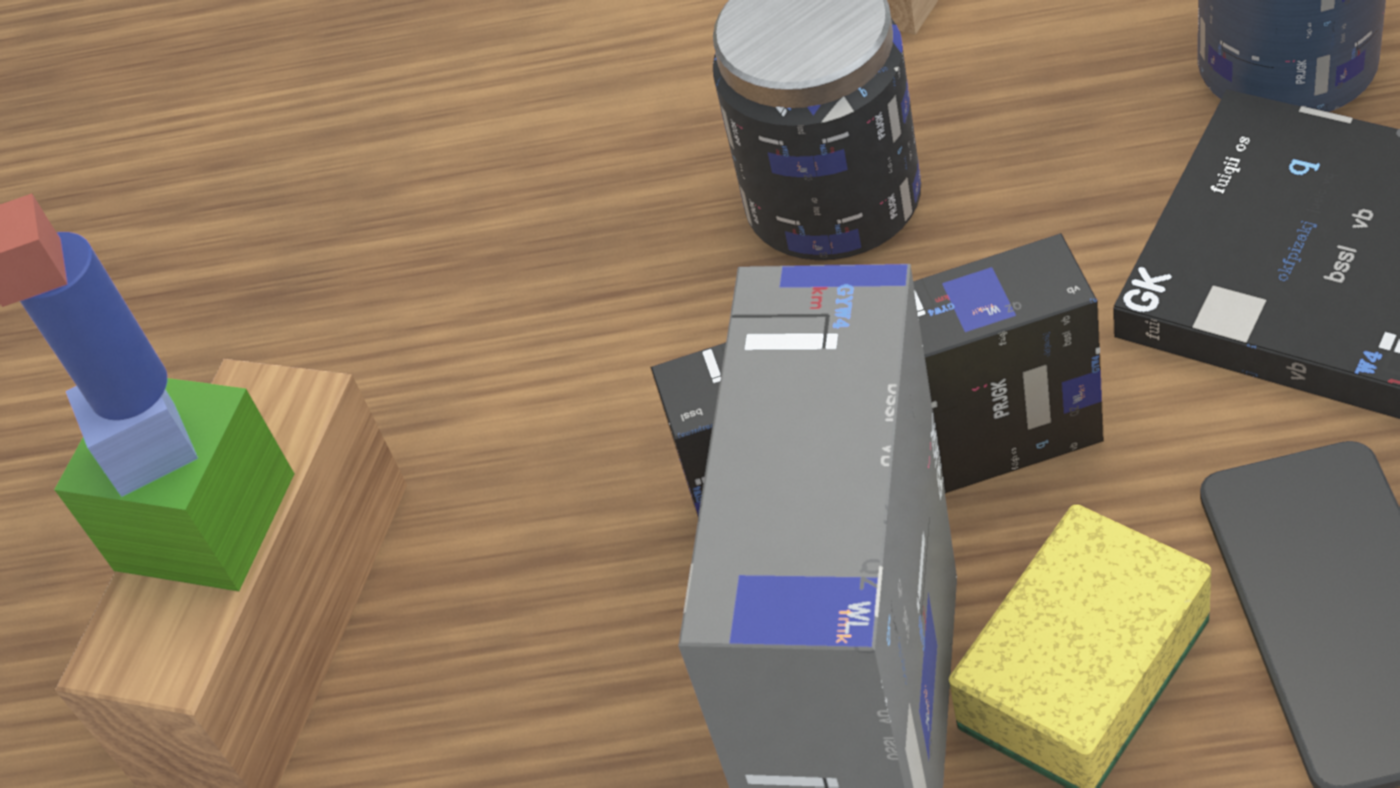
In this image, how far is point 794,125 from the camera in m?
0.872

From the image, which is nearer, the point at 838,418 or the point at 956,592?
the point at 838,418

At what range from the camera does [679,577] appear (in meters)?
0.855

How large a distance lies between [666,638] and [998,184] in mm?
273

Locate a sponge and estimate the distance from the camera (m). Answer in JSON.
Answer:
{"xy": [1081, 649], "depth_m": 0.759}

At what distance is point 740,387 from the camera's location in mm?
662

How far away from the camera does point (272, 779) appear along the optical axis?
82.2cm

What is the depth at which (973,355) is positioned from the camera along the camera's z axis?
79.2 cm

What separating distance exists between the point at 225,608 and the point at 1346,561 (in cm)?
42.7

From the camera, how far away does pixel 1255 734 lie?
0.768 m

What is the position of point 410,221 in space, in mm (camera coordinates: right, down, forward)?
(-141, -84, 1010)

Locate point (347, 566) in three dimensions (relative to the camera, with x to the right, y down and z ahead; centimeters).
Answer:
(-14.6, 7.2, 86.3)

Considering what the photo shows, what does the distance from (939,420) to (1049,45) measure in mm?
270

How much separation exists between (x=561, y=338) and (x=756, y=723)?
1.118 ft

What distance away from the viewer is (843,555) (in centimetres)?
61.6

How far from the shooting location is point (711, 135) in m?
1.009

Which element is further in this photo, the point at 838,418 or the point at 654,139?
the point at 654,139

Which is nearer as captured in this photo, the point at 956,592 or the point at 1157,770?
the point at 1157,770
